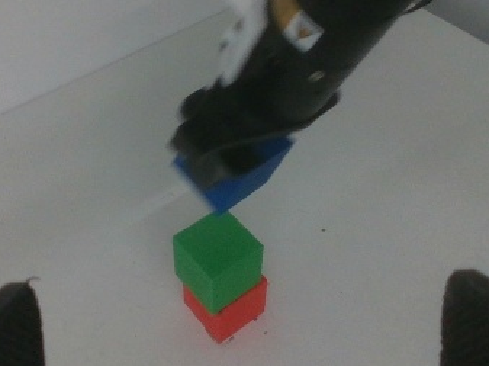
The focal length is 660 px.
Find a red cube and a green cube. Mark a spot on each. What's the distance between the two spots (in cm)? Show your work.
Red cube: pixel (224, 323), depth ≈ 53.4 cm
Green cube: pixel (216, 250), depth ≈ 49.1 cm
Gap in the image plane ≈ 6.5 cm
Depth gap = 53.4 − 49.1 = 4.3 cm
Straight-line distance = √(gap in the image plane² + depth gap²) = √(6.5² + 4.3²) = 7.8 cm
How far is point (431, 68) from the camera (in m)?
0.801
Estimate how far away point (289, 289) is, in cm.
58.9
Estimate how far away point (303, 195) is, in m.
0.665
